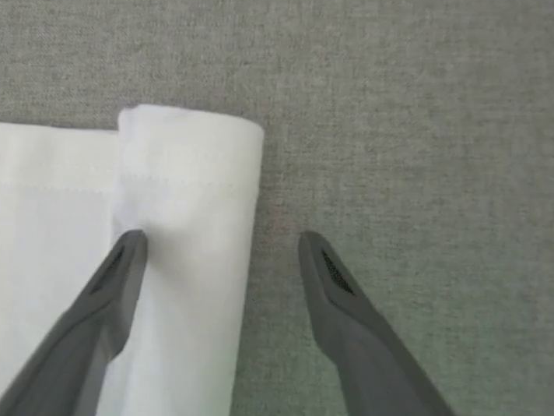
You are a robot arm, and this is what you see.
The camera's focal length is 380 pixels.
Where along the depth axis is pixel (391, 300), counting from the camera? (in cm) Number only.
11.7

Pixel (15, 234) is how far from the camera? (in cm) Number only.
11.0

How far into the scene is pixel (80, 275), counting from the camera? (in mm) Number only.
110

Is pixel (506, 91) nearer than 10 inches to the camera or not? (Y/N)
Y

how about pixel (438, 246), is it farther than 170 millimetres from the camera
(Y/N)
N

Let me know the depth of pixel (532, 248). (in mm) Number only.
121

